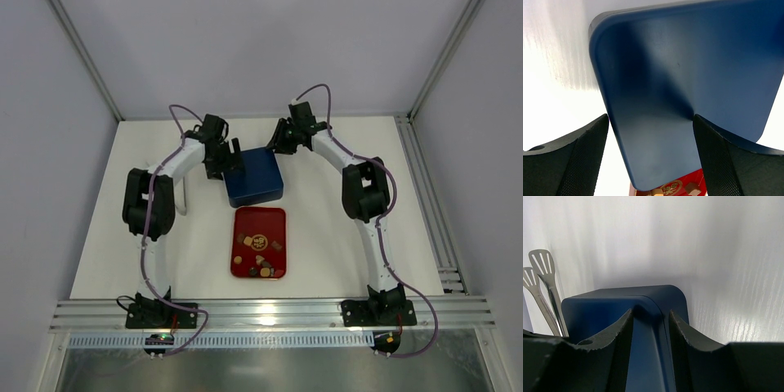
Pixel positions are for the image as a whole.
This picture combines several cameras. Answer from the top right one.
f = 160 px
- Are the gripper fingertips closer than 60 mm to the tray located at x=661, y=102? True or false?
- true
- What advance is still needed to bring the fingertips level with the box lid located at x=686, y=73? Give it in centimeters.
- Around 1.2 cm to go.
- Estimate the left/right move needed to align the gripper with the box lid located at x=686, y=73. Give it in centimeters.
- Around 2.8 cm right.
